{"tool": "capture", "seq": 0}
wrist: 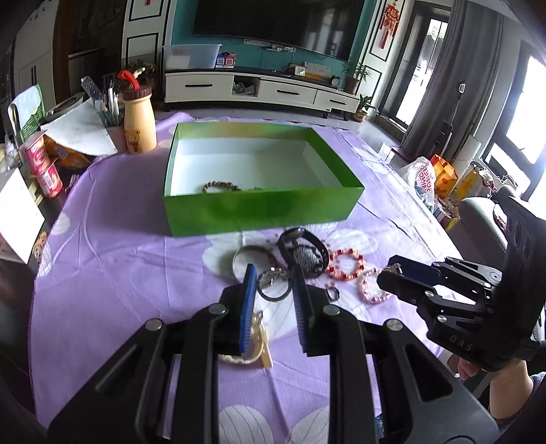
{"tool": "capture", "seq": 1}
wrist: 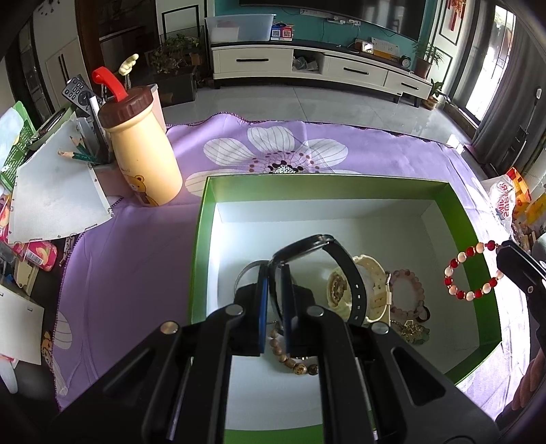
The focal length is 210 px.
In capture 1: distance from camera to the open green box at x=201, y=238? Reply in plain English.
The distance from the camera to the open green box at x=201, y=238 is 14.4 cm.
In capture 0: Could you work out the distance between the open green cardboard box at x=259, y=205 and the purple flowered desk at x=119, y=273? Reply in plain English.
Going straight from the open green cardboard box at x=259, y=205 to the purple flowered desk at x=119, y=273 covers 19.7 cm.
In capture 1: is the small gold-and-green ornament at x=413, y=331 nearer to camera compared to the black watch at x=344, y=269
No.
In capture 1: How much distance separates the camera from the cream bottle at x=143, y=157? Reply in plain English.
The estimated depth of the cream bottle at x=143, y=157 from the camera is 18.3 cm.
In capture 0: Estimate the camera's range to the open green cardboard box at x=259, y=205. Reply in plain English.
The depth of the open green cardboard box at x=259, y=205 is 25.4 cm.
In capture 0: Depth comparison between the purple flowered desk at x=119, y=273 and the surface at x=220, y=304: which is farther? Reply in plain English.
As for the purple flowered desk at x=119, y=273 and the surface at x=220, y=304, the farther away is the purple flowered desk at x=119, y=273.
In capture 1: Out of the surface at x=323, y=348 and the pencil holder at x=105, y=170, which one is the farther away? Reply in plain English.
From the camera's viewpoint, the farther of the surface at x=323, y=348 and the pencil holder at x=105, y=170 is the pencil holder at x=105, y=170.
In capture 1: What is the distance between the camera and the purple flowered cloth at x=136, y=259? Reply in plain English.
Measured from the camera, the purple flowered cloth at x=136, y=259 is 19.5 cm away.
